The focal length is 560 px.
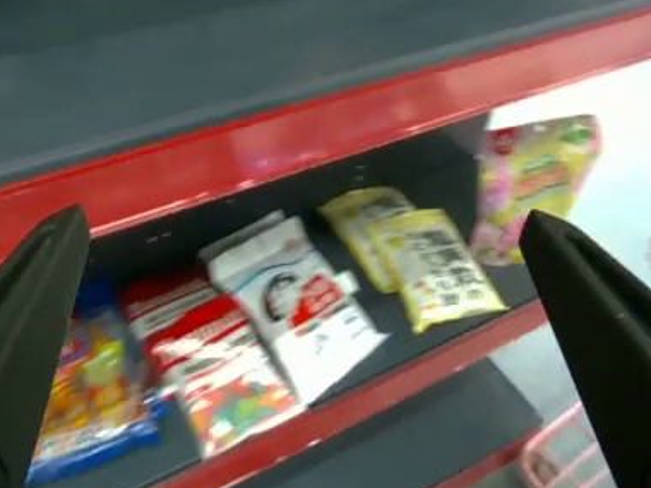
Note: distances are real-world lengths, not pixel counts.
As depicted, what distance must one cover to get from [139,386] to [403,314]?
34.6cm

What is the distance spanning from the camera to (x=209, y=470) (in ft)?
1.951

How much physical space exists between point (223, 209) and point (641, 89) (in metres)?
2.143

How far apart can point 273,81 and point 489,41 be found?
0.154 meters

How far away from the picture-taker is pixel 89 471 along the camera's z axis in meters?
0.563

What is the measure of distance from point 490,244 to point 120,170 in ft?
2.009

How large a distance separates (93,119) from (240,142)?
8.9 cm

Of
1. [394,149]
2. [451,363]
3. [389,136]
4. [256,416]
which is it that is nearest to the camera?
[389,136]

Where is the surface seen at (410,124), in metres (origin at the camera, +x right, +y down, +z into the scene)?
(0.056, -0.080, 0.384)

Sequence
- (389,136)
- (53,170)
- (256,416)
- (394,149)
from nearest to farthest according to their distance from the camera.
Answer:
1. (53,170)
2. (389,136)
3. (256,416)
4. (394,149)

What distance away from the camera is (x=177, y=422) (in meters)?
0.611

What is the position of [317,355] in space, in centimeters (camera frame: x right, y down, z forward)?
(-1.1, 13.4, 67.0)

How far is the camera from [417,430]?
104.2 cm

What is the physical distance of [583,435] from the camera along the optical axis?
116.9 centimetres

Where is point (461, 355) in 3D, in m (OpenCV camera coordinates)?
(0.174, 0.145, 0.744)

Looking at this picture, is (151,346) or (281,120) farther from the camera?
(151,346)

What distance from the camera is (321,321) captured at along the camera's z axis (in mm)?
693

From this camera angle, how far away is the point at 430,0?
1.473 feet

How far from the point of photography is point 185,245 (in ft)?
2.556

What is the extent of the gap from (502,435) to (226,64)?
0.916 m

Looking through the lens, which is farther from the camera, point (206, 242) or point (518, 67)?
point (206, 242)

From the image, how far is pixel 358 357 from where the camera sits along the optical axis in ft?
2.259

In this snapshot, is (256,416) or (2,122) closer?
(2,122)
